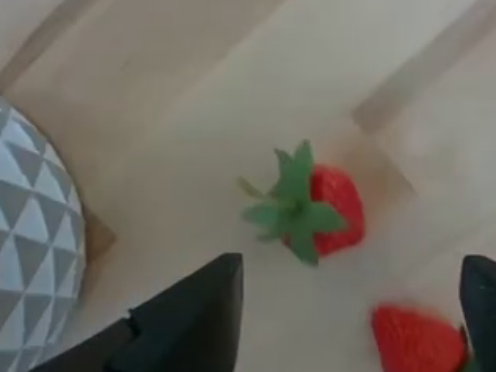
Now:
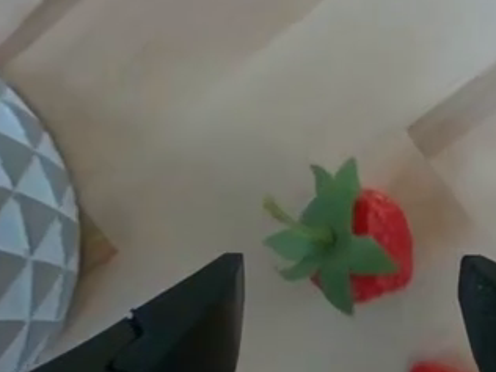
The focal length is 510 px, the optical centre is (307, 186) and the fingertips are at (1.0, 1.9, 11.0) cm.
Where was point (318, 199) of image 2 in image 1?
[282, 177]
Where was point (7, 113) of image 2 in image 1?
[17, 128]
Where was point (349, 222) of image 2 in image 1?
[308, 192]
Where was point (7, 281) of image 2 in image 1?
[36, 264]
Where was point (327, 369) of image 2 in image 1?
[302, 315]
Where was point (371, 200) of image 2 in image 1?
[324, 172]
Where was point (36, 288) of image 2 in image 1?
[58, 269]
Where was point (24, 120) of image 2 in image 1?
[30, 132]
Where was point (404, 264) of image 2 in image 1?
[357, 223]
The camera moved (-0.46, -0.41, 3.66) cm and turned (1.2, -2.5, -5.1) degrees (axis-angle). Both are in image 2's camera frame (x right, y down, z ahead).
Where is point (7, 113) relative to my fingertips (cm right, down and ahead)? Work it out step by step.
Same point in image 1: (17, 128)
Lens distortion: small
Without the rotation = (17, 128) rotated by (-1.2, 2.5, 5.1) degrees = (52, 116)
Disparity in x = 52 - 7 = 45 px
Pixels from centre = 52 - 307 = -255 px
Depth = (focal length * move right - pixels from centre * move ahead) / disparity = (510 * (-0.46) - (-255) * 3.66) / 45 = (-234.6 - (-933.3)) / 45 = 698.7 / 45 = 15.5 cm
Right of the camera = (x - centre x) * depth / focal length = (7 - 307) * 15.5 / 510 = -9.1 cm
Down from the camera = (y - centre y) * depth / focal length = (113 - 186) * 15.5 / 510 = -2.2 cm
Offset = (right, down, depth) - fingertips = (-9.1, -2.2, 15.5) - (1.0, 1.9, 11.0) = (-10.1, -4.1, 4.5) cm
Between the fingers? no
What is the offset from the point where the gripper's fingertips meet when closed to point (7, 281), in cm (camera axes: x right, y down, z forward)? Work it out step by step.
Same point in image 1: (36, 264)
Lens distortion: small
Without the rotation = (36, 264) rotated by (-1.2, 2.5, 5.1) degrees = (57, 250)
Disparity in x = 57 - 7 = 50 px
Pixels from centre = 57 - 307 = -250 px
Depth = (focal length * move right - pixels from centre * move ahead) / disparity = (510 * (-0.46) - (-250) * 3.66) / 50 = (-234.6 - (-915)) / 50 = 680.4 / 50 = 13.6 cm
Right of the camera = (x - centre x) * depth / focal length = (7 - 307) * 13.6 / 510 = -8.0 cm
Down from the camera = (y - centre y) * depth / focal length = (281 - 186) * 13.6 / 510 = 2.5 cm
Offset = (right, down, depth) - fingertips = (-8.0, 2.5, 13.6) - (1.0, 1.9, 11.0) = (-9.0, 0.6, 2.6) cm
Between the fingers? no
